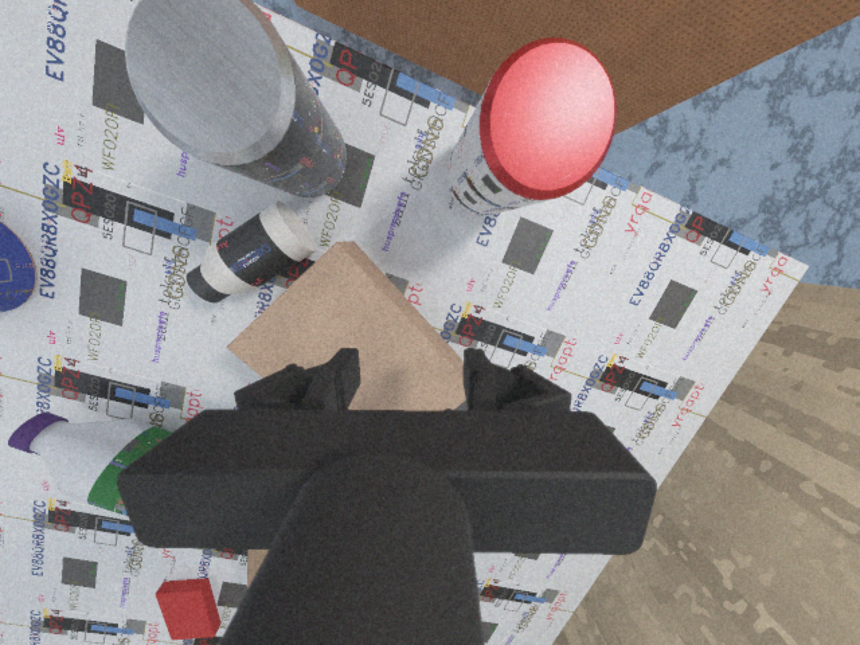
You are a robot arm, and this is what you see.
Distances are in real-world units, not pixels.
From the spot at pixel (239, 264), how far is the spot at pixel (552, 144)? 0.215m
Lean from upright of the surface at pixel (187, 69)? 90°
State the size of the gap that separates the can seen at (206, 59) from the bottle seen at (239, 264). 0.008m
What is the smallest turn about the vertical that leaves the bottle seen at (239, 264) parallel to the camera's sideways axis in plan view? 31°
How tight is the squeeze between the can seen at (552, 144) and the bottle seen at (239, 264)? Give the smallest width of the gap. 0.121m
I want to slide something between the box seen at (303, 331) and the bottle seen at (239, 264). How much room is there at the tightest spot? 0.012m
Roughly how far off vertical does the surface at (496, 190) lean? 0°
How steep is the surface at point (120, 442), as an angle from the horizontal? 71°
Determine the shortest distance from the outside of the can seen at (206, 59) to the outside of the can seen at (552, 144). 0.081m
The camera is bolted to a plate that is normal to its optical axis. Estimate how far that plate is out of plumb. 73°
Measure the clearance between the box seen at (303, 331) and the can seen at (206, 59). 0.042m
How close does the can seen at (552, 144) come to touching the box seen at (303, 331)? 0.088m
